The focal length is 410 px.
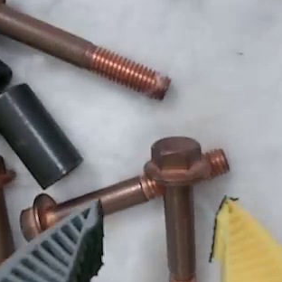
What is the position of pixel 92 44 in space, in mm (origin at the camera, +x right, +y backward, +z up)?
(-17, -147, 35)

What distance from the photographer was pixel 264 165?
0.146 m

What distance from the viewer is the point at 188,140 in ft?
0.476

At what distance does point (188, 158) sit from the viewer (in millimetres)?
137

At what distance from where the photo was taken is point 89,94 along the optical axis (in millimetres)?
159

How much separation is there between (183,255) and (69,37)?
8.8 centimetres

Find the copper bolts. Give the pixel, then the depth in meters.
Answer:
(60, 38), 0.147 meters

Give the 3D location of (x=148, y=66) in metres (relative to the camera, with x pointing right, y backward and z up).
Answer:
(0.003, -0.152, 0.028)

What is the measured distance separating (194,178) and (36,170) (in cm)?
5.7

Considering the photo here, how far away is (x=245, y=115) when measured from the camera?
146 mm

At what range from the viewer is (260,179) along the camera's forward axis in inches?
5.80

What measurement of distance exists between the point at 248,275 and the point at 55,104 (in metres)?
0.100

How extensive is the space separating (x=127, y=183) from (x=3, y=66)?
0.063 m

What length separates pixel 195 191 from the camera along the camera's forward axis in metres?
0.154

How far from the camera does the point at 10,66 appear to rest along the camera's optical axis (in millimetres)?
165
